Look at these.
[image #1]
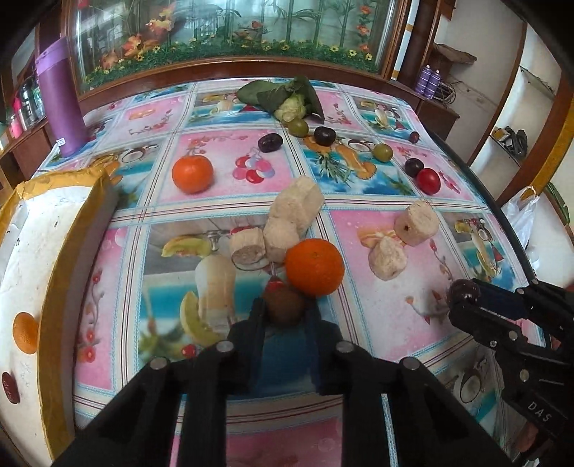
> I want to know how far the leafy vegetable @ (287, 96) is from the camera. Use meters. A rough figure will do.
0.24
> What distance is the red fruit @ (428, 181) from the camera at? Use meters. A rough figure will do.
0.21
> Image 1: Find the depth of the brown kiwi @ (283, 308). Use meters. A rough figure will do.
0.11
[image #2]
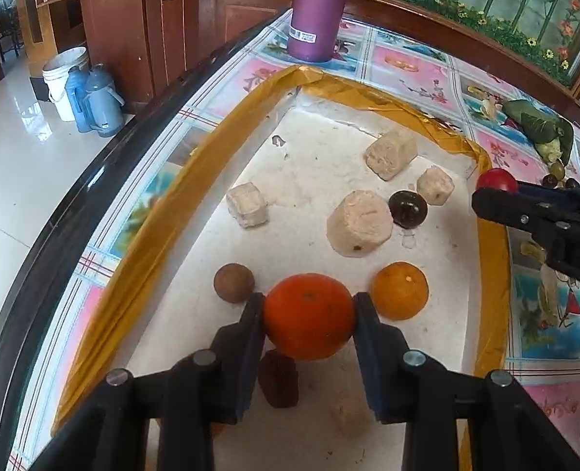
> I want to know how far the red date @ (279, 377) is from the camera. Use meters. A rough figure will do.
0.13
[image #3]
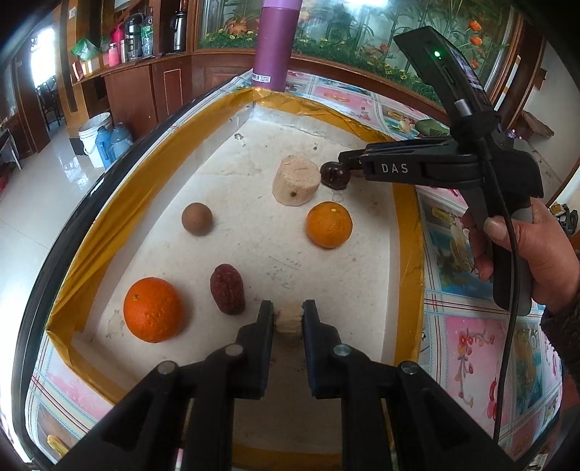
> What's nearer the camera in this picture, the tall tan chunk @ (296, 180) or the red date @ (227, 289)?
red date
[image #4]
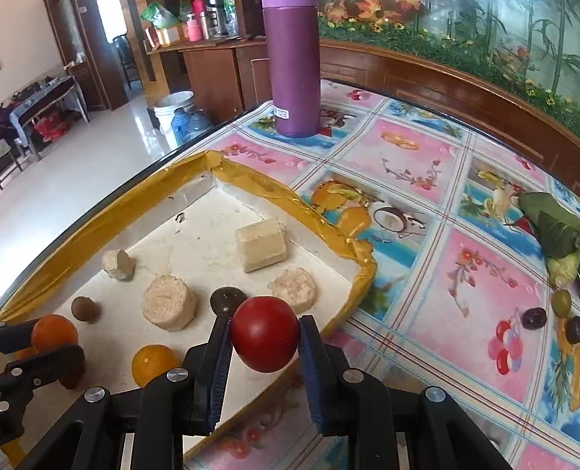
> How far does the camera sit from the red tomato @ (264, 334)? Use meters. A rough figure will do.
0.10
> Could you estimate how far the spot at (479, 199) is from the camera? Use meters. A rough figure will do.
0.27
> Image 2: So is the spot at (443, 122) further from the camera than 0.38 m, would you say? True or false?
False.
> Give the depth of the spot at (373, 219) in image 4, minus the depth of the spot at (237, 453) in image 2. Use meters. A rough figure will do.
0.13
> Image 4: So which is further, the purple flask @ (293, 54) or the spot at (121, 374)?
purple flask @ (293, 54)
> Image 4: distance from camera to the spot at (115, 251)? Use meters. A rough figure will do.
0.20
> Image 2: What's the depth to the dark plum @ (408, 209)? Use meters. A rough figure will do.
0.19
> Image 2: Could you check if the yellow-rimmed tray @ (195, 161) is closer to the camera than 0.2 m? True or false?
True.
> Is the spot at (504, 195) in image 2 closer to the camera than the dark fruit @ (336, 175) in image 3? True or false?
True.
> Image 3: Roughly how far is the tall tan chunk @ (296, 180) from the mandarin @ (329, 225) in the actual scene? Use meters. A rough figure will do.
0.04
